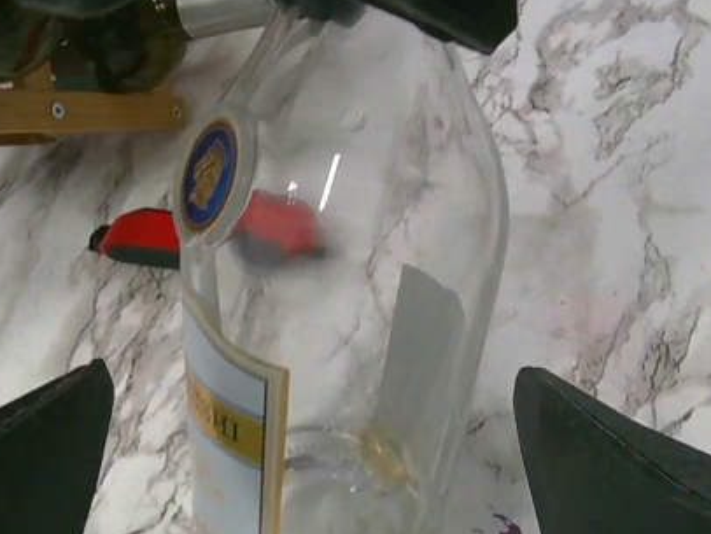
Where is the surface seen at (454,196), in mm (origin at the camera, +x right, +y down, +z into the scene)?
(26, -19, 185)

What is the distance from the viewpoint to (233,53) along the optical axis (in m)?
0.487

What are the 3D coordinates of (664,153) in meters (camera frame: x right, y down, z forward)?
(0.144, -0.053, 0.324)

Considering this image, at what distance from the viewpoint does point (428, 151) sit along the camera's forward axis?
0.180 metres

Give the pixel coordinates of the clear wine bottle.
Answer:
[337, 361]

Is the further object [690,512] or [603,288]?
[603,288]

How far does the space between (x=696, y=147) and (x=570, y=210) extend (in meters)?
0.064

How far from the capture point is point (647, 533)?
0.086 metres

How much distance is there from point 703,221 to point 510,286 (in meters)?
0.086

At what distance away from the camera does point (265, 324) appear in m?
0.172

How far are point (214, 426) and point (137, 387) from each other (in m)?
0.174

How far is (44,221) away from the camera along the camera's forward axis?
17.56 inches

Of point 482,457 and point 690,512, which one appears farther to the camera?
point 482,457

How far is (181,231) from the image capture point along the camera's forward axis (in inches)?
6.67

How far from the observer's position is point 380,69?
0.171 metres

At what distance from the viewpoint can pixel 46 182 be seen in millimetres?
471

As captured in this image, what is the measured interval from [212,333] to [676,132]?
25.9cm

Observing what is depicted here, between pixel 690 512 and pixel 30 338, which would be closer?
pixel 690 512
